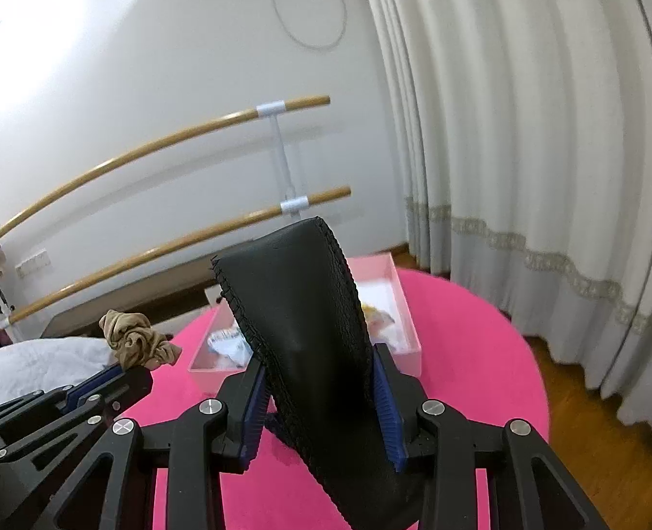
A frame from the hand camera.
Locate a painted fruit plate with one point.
I can't find the painted fruit plate in this picture.
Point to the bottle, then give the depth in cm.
No bottle in view, so I can't say.
Please report the distance between the lens and the surface at column 233, row 450.
6.3 centimeters
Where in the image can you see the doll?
This image doesn't seem to have a doll in it.
Which one is deeper in the image, the surface at column 147, row 113 or the surface at column 499, row 345?
the surface at column 147, row 113
